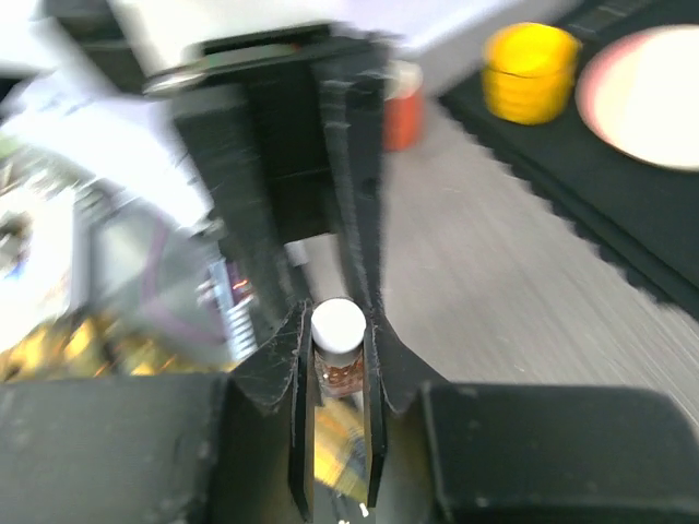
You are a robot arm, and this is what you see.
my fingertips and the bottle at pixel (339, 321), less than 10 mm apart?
Nope.
